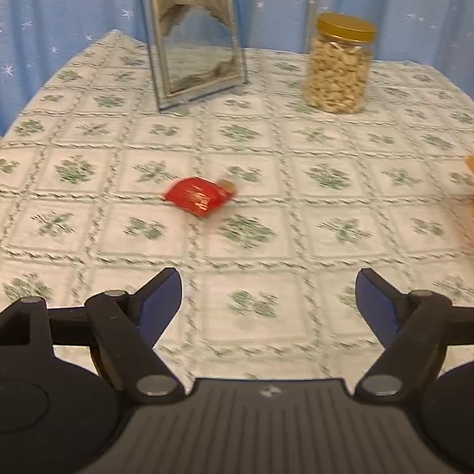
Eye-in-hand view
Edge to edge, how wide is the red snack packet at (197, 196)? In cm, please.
3.7 centimetres
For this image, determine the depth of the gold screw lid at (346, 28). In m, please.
0.511 metres
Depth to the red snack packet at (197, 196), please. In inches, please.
14.3 inches
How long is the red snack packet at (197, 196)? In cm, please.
6.3 centimetres
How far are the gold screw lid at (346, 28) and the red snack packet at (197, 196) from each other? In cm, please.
32.7 centimetres
